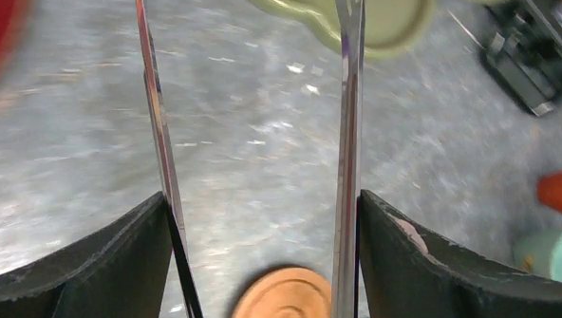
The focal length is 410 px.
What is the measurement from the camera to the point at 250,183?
35.5 cm

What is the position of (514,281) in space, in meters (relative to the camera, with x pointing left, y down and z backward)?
(-0.040, 0.021, -0.071)

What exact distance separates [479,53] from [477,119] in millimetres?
76

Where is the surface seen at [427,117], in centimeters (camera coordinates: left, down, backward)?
(-15.7, -4.5, -44.4)

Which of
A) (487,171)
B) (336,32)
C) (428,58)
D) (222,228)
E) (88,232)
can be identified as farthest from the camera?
(487,171)

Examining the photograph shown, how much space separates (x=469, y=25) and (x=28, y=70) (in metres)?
0.444

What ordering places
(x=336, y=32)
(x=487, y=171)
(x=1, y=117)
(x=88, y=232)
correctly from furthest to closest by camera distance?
(x=487, y=171)
(x=336, y=32)
(x=88, y=232)
(x=1, y=117)

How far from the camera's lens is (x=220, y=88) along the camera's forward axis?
0.339 meters

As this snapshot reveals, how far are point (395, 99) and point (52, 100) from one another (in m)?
0.313

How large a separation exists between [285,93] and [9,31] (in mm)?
213

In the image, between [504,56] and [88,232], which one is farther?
[504,56]

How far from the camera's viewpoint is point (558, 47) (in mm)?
463

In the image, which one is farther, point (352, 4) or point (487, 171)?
point (487, 171)

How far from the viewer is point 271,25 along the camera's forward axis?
357 millimetres

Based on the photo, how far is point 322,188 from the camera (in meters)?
0.388

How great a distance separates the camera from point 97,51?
295mm

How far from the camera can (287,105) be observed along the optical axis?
0.367 m

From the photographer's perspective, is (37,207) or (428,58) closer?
(37,207)

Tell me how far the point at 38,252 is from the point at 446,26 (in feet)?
1.459

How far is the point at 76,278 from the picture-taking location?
2.86 inches

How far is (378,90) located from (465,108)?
12.6cm

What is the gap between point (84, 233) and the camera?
0.297 meters

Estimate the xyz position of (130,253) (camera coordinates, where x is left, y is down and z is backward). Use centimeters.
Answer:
(3.7, 2.3, -9.9)
